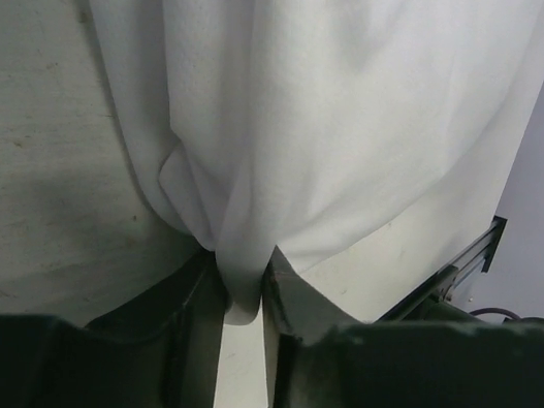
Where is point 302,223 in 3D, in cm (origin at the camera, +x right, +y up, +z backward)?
(1.1, -0.7, -14.6)

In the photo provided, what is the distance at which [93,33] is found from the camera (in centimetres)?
9.2

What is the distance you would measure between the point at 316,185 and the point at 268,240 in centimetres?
3.1

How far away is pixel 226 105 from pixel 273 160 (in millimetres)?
19

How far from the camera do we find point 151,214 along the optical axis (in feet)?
0.406

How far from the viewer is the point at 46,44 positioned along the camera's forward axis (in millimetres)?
86

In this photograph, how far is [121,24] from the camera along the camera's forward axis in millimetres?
92

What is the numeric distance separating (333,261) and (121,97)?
0.164m

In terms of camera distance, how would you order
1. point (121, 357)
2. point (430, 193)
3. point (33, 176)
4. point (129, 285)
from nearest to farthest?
point (121, 357) < point (33, 176) < point (129, 285) < point (430, 193)

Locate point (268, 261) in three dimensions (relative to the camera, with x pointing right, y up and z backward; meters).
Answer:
(-0.001, -0.017, -0.118)

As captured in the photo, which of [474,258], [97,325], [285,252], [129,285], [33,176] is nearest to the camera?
[97,325]

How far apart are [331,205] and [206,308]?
0.072 m

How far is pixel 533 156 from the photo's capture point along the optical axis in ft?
1.971

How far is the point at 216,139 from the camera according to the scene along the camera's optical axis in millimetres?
112

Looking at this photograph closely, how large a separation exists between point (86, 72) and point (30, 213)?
3.6 centimetres

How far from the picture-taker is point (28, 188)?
9.3 centimetres

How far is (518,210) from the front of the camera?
627 mm

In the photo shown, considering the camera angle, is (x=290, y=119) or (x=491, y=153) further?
(x=491, y=153)

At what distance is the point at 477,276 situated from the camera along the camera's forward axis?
65.7 centimetres

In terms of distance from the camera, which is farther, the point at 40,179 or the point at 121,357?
the point at 40,179

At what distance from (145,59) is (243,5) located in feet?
0.091

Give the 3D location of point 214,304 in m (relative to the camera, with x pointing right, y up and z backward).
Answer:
(-0.016, -0.027, -0.111)
